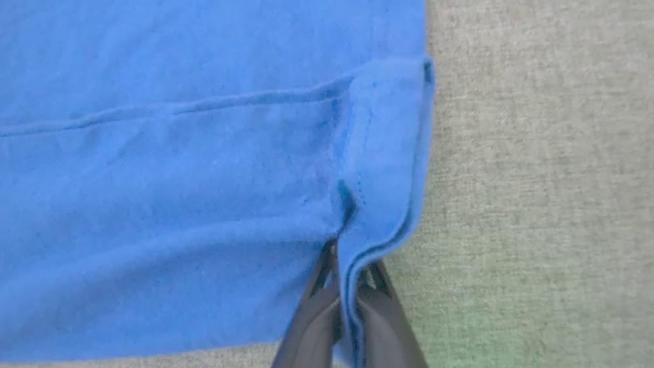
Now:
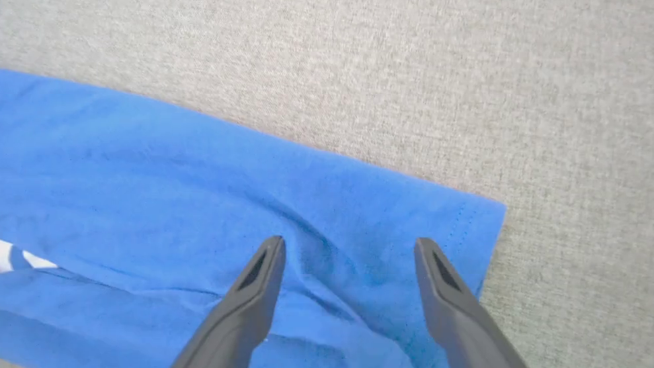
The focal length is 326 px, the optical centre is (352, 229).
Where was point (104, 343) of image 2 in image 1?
out of view
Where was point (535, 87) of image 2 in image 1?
[459, 56]
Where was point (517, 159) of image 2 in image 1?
[463, 178]
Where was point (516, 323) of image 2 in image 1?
out of view
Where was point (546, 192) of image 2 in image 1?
[518, 216]
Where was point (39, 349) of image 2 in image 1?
out of view
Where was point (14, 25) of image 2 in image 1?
out of view
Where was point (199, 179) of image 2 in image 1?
[10, 350]
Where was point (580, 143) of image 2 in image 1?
[544, 126]
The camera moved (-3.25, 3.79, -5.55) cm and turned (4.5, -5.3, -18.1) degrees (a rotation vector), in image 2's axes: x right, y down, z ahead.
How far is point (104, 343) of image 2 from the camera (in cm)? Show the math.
Match in image 1: out of view, so can't triangulate
Depth by eye ≈ 15.6 cm
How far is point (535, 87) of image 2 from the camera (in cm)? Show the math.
Match in image 1: (459, 56)
Lens distortion: small
Without the rotation = (459, 56) rotated by (-4.5, 5.3, 18.1) degrees = (535, 127)
Shift in y = 127 - 87 = 40 px
Pixels from centre = 127 - 229 = -102 px
Depth = (focal length · move down - pixels from centre · move ahead) / shift = (326 · 3.79 - (-102) · (-5.55)) / 40 = (1235.54 - 566.1) / 40 = 669.44 / 40 = 16.7 cm
